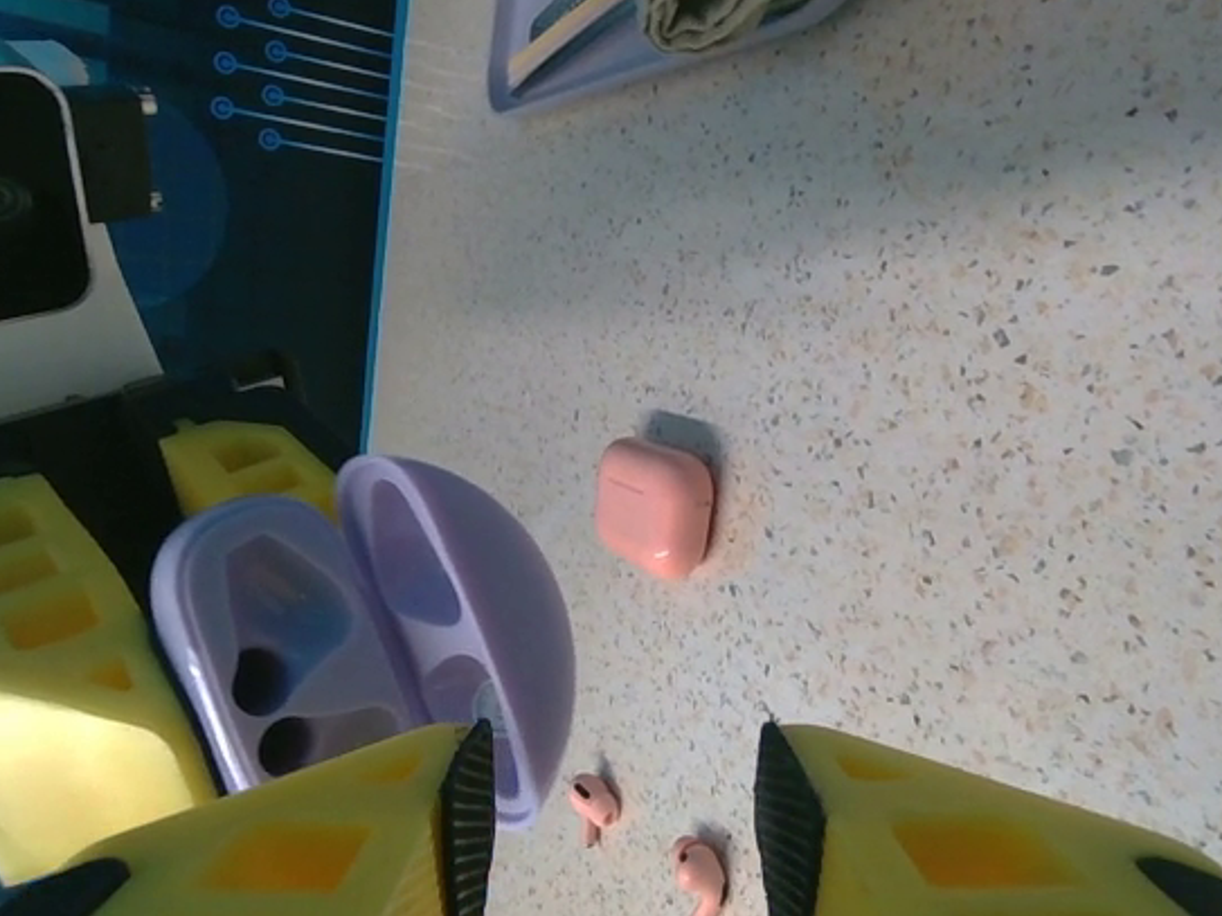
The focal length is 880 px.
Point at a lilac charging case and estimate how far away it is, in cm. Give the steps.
Location: (320, 642)
Edges: (151, 603), (573, 659)
Size in pixels = √((573 - 151)² + (659 - 603)²) = 426 px
Physical size ≈ 4.9 cm
Depth = focal length · physical size / size in pixels = 880 · 4.9 / 426 = 10.1 cm
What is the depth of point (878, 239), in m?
0.242
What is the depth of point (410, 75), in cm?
69.7
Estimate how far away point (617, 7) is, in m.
0.366
